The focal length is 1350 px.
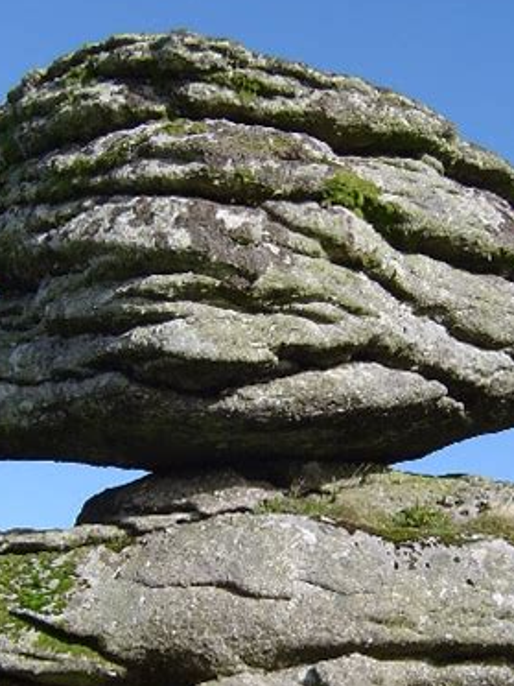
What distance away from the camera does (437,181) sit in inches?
839

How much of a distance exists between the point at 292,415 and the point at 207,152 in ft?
12.9

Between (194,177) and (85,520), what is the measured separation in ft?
18.8

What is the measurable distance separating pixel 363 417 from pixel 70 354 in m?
4.33

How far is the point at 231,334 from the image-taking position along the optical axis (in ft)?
60.8

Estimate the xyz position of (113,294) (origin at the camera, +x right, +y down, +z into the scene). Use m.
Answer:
(-2.00, -0.68, 18.85)

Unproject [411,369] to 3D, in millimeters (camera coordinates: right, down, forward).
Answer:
(2292, 395, 19956)

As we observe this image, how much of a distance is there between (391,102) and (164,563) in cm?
823

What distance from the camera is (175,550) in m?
18.3

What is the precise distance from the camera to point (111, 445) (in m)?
20.0

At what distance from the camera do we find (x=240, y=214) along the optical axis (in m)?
19.1

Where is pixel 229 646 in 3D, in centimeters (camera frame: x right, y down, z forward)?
(-36, 393, 1727)

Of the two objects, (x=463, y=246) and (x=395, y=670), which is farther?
(x=463, y=246)

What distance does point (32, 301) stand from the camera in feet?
67.0

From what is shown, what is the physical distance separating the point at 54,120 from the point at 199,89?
228 centimetres

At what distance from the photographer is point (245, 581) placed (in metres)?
17.6

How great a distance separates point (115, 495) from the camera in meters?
20.7

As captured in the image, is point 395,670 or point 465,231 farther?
point 465,231

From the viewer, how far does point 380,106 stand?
21.2m

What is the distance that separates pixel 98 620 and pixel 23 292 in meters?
6.02
